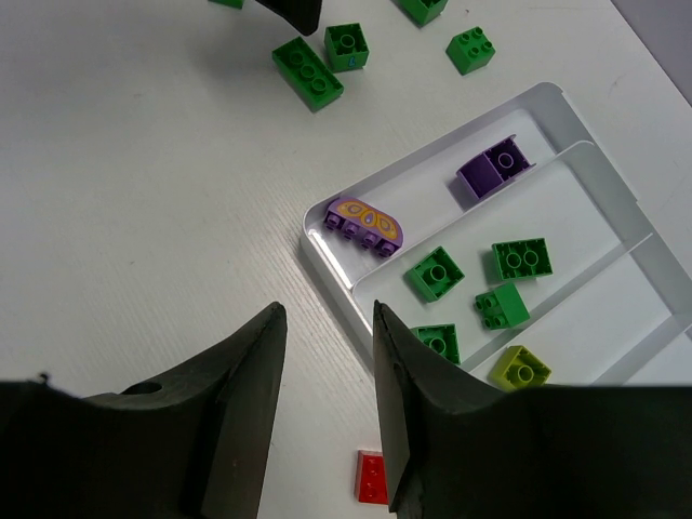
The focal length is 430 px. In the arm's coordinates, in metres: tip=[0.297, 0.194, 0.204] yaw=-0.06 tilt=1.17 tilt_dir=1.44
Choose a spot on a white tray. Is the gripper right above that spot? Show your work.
White tray: at (611, 316)
Going straight down, the gripper lands at: (294, 351)
Gap right in the image ≈ 0.281 m
Gap up in the image ≈ 0.036 m
Image right, in the arm's axes = (cos(yaw), sin(yaw)) = (cos(-0.06), sin(-0.06)) = (0.998, -0.060)
Image up, in the arm's axes = (-sin(yaw), cos(yaw)) = (0.060, 0.998)
Move = gap right × image right + gap up × image up = 0.281 × (0.998, -0.060) + 0.036 × (0.060, 0.998) = (0.283, 0.019) m
Goal = tip + move = (0.297, 0.194) + (0.283, 0.019) = (0.580, 0.213) m
Length of the move = √(0.283² + 0.019²) = 0.284 m
Lined up (within 0.02 m)? 0.284 ≥ 0.02, so no
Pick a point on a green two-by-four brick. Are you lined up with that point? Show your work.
Green two-by-four brick: at (298, 64)
Going straight down, the gripper lands at: (294, 351)
Gap right in the image ≈ -0.009 m
Gap up in the image ≈ 0.245 m
Image right, in the arm's axes = (cos(yaw), sin(yaw)) = (cos(-0.06), sin(-0.06)) = (0.998, -0.060)
Image up, in the arm's axes = (-sin(yaw), cos(yaw)) = (0.060, 0.998)
Move = gap right × image right + gap up × image up = -0.009 × (0.998, -0.060) + 0.245 × (0.060, 0.998) = (0.006, 0.245) m
Goal = tip + move = (0.297, 0.194) + (0.006, 0.245) = (0.303, 0.439) m
Length of the move = √(0.006² + 0.245²) = 0.245 m
Lined up (within 0.02 m)? 0.245 ≥ 0.02, so no
